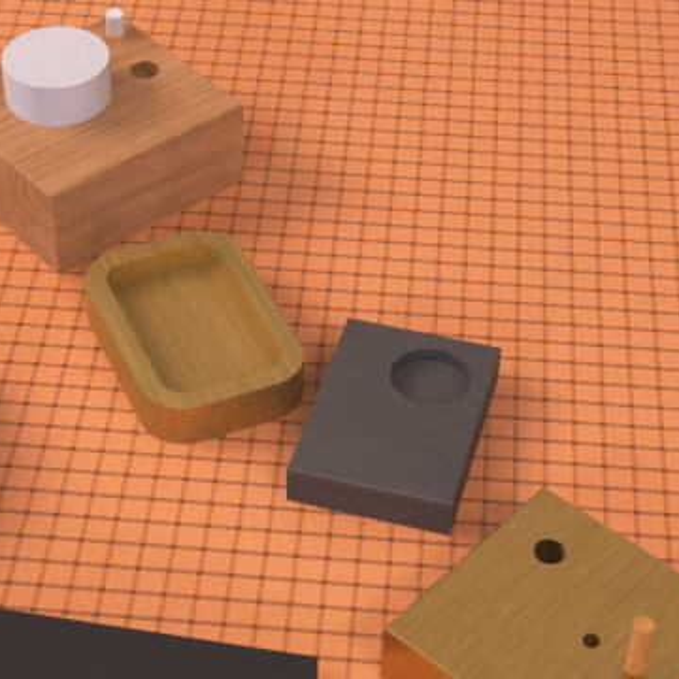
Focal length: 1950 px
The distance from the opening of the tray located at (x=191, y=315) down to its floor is 0.8cm.
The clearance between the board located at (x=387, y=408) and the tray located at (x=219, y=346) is 0.7cm.
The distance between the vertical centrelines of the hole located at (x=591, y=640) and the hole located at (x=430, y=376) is 11.5cm.
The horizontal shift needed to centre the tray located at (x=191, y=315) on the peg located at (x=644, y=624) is 18.8cm.
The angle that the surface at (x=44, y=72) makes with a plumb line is 90 deg.
